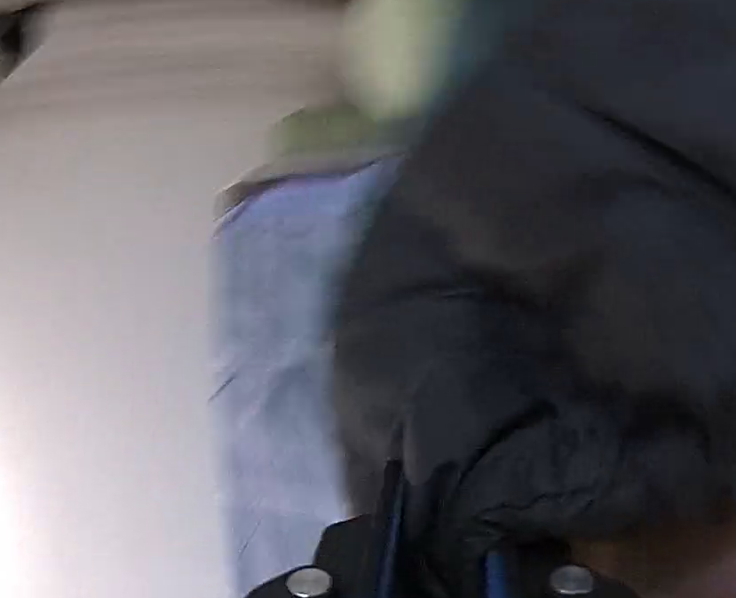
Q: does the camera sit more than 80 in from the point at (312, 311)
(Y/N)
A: N.
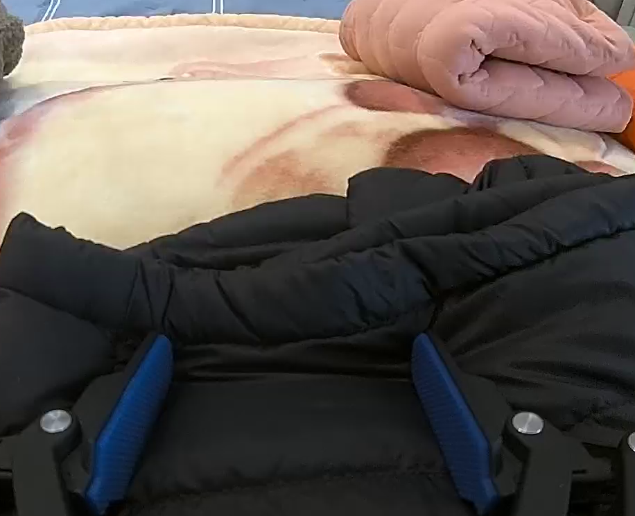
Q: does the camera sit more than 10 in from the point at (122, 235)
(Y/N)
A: N.
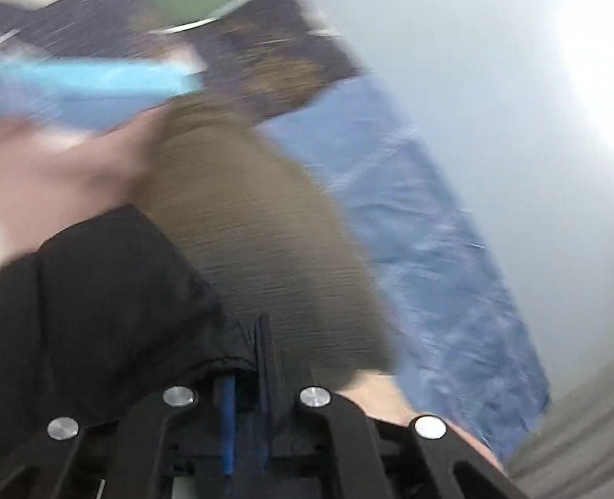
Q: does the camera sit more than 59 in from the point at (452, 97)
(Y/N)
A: N.
